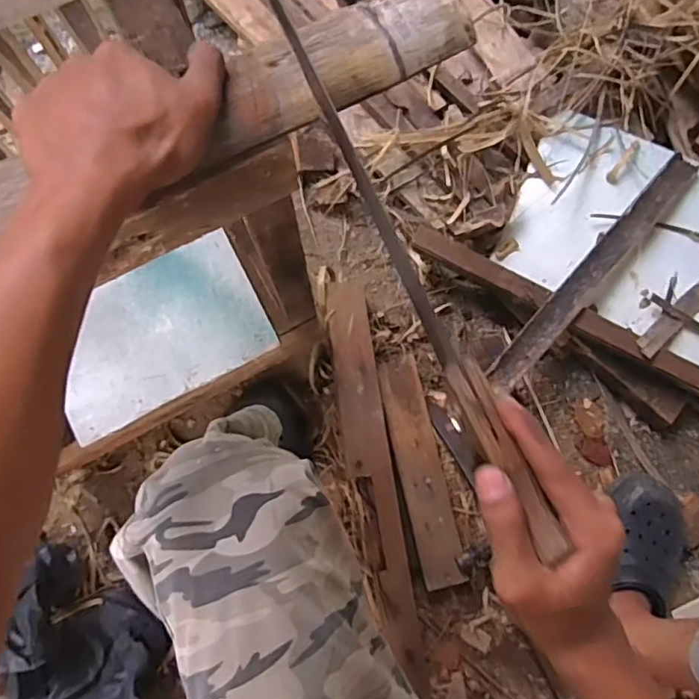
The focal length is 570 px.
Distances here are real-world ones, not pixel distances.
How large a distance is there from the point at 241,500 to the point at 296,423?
531 mm

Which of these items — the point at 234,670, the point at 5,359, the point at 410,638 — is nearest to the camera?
the point at 5,359

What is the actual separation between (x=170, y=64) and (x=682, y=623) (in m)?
0.767

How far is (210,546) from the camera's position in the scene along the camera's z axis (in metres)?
0.343

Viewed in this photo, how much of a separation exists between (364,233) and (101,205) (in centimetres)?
68.4

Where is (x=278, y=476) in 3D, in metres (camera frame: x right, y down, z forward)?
(-0.043, 0.080, 0.367)

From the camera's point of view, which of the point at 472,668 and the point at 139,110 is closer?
the point at 139,110

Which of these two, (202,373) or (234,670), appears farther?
(202,373)

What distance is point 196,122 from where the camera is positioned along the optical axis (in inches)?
12.75

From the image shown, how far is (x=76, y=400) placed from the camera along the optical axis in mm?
782

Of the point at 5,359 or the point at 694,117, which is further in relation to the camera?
the point at 694,117

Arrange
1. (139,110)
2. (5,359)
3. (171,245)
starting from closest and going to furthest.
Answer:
(5,359) < (139,110) < (171,245)

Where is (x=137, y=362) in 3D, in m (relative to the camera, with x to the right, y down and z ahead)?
(-0.281, 0.017, 0.790)

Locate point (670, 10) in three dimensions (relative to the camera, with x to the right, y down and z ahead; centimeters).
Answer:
(47.7, -50.3, 81.1)

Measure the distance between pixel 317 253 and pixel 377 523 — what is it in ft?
1.404

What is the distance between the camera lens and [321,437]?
34.54 inches

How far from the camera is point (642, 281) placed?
0.815m

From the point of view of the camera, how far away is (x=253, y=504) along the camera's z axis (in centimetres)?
35.2

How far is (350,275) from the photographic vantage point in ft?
3.068

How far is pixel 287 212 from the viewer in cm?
49.2

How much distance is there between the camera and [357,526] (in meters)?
0.831

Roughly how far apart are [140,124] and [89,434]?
0.563m

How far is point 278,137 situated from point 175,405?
0.510m
